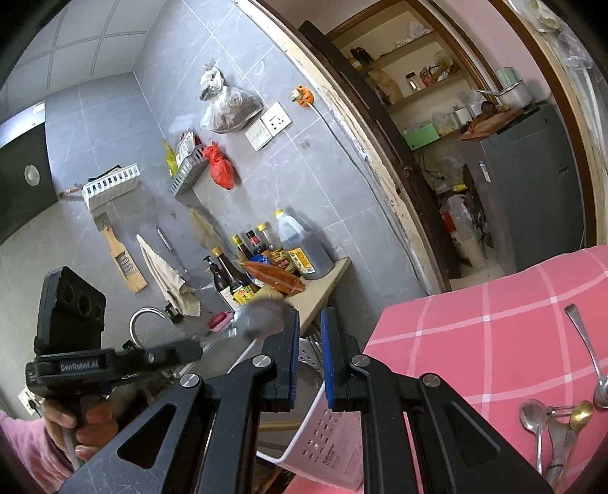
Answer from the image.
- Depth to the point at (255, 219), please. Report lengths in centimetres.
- 89.9 centimetres
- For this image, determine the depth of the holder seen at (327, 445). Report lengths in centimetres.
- 14.4 centimetres
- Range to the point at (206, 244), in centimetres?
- 98.0 centimetres
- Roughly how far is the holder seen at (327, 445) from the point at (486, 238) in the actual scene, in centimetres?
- 171.0 centimetres
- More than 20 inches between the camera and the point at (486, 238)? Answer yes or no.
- yes
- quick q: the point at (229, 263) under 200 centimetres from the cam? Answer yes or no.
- yes
